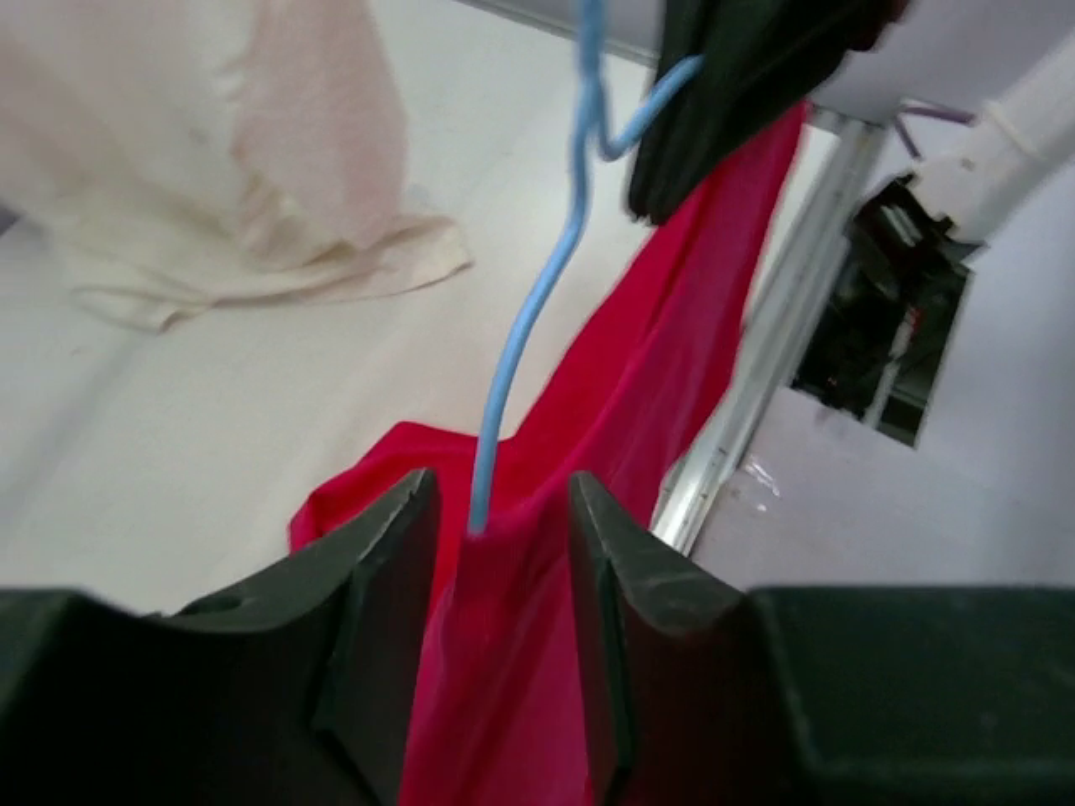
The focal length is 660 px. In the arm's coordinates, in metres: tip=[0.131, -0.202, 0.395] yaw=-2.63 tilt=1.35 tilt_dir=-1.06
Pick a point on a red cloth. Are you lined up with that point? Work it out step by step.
Red cloth: pixel (669, 306)
Spot straight below the gripper: (522, 664)
Gap right in the image ~ 0.050 m
Gap up in the image ~ 0.068 m
Image right, in the arm's axes = (cos(yaw), sin(yaw)) = (cos(-2.63), sin(-2.63)) = (-0.872, -0.490)
Image up, in the arm's axes = (-sin(yaw), cos(yaw)) = (0.490, -0.872)
Move = gap right * image right + gap up * image up = 0.050 * (-0.872, -0.490) + 0.068 * (0.490, -0.872) = (-0.010, -0.084) m
Target = tip + move = (0.131, -0.202) + (-0.010, -0.084) = (0.121, -0.286) m
Length of the move = sqrt((-0.010)**2 + (-0.084)**2) = 0.085 m
Lined up (within 0.02 m)? 0.085 >= 0.02, so no
